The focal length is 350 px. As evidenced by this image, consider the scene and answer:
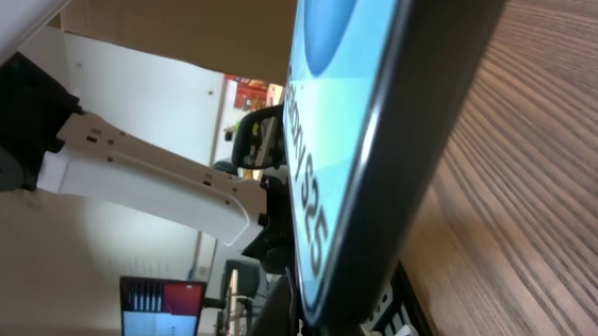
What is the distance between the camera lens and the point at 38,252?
2.490 metres

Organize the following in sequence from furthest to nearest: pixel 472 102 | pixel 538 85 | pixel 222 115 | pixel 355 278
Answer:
pixel 222 115 > pixel 472 102 > pixel 538 85 > pixel 355 278

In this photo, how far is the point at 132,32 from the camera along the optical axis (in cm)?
73.3

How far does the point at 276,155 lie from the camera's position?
1893 mm

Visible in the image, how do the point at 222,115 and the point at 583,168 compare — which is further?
the point at 222,115

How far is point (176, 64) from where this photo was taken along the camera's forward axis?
2.035 metres

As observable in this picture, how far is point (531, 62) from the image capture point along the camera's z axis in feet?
0.829

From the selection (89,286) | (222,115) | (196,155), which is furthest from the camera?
(89,286)

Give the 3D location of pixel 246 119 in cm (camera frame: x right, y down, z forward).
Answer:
(-25.9, -24.0, 171.4)

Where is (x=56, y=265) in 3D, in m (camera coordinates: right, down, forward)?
(-1.767, 0.711, 2.549)

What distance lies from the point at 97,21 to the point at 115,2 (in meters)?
0.061

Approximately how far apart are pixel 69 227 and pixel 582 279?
2.870 meters

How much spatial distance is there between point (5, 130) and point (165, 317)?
1.326 m

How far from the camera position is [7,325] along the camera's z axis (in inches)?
106.99

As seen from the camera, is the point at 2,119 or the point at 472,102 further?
the point at 472,102

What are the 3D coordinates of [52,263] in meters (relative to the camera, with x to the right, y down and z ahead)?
(-1.789, 0.692, 2.536)

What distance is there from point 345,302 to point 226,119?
2158 mm

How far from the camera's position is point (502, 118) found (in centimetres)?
27.1

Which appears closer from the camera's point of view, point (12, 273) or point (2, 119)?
point (2, 119)

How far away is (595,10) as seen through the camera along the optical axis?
0.213m

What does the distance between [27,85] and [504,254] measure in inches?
15.42

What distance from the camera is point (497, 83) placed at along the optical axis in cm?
28.2

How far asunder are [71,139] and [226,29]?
1.739 ft
